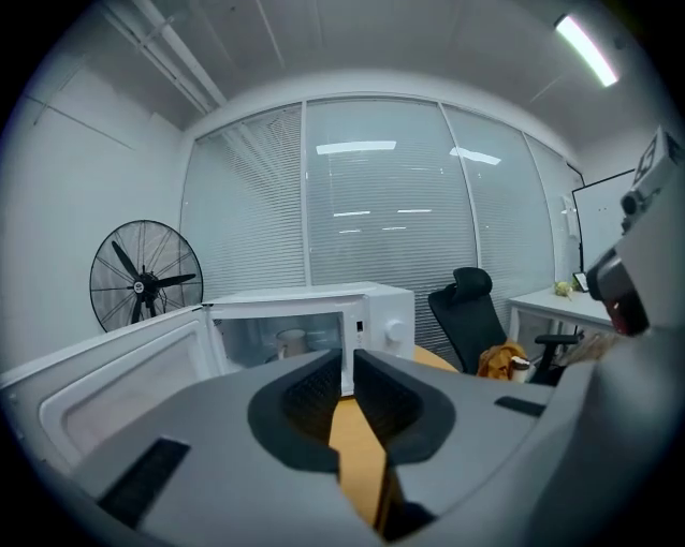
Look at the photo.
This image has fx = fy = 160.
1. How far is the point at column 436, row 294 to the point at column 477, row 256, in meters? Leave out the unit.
0.48
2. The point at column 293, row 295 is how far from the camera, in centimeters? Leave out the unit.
34
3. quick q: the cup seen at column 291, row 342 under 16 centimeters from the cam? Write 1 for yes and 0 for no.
0
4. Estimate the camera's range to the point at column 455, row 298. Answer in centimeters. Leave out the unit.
69
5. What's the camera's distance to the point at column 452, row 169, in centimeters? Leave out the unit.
87
